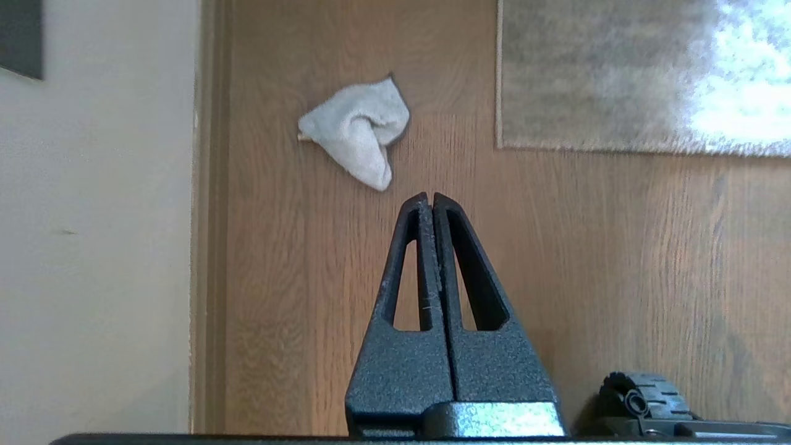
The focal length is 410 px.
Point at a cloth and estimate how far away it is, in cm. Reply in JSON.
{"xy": [358, 133], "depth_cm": 53.7}
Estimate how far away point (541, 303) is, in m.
0.610
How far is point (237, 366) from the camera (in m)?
0.610
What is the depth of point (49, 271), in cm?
30.7
